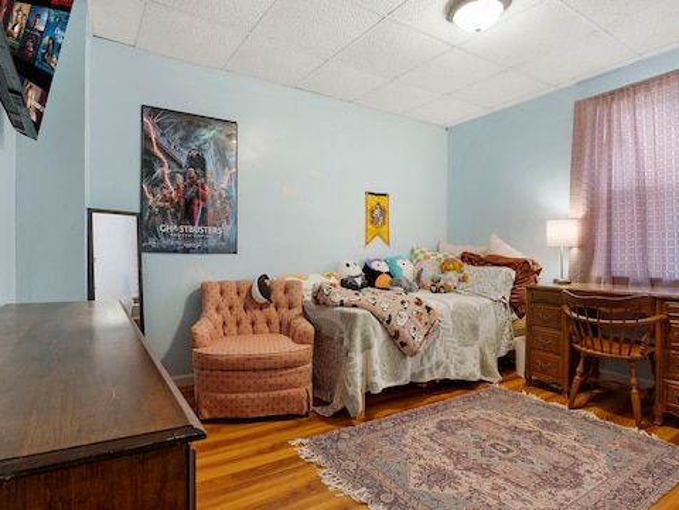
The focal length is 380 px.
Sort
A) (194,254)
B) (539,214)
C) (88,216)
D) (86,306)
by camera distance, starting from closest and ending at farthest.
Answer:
(86,306) < (88,216) < (194,254) < (539,214)

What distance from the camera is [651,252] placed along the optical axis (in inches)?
120

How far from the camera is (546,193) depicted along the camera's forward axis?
374 cm

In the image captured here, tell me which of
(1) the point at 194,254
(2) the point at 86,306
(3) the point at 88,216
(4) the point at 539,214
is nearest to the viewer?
(2) the point at 86,306

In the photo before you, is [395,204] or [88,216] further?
[395,204]

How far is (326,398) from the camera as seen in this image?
8.89ft

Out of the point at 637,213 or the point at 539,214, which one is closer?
the point at 637,213

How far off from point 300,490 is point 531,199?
3.37m

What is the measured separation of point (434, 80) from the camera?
337cm

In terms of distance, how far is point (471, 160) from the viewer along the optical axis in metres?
4.39

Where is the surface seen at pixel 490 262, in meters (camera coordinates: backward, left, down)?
(-3.77, -1.42, 0.07)

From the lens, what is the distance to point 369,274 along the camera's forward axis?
12.3 feet

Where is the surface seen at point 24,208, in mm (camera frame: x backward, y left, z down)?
(-1920, 1697, -248)

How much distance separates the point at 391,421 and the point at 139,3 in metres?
2.98

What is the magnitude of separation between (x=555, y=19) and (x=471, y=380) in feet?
8.39

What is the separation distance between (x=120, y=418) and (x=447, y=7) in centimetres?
270

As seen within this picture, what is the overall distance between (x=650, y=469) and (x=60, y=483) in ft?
8.19

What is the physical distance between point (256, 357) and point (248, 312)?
0.64 metres

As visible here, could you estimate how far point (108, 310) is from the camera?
56.2 inches

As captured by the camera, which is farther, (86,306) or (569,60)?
(569,60)

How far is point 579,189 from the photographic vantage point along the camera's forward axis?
3471mm

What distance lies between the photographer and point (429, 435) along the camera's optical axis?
2213mm

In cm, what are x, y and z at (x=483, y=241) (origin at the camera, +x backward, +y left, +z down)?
(-428, -153, -15)
